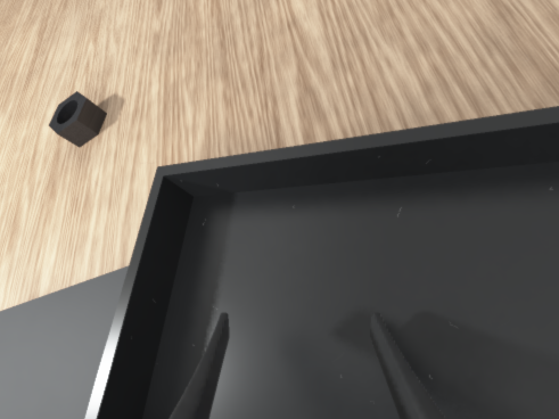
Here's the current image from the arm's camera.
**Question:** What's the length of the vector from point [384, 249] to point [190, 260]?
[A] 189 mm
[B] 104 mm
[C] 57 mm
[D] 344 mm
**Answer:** B

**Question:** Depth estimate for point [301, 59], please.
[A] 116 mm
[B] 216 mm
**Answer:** B

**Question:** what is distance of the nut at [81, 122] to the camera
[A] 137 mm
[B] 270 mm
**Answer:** B

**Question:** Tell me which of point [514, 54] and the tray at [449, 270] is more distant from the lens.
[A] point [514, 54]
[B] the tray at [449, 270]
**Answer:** A

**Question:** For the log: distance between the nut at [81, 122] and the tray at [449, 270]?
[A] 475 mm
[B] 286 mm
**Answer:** B

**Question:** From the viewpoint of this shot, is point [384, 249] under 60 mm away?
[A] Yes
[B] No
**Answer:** B

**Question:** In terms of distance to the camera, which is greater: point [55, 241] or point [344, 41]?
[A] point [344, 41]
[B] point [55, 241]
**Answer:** B

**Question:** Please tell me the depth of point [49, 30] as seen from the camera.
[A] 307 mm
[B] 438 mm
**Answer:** B

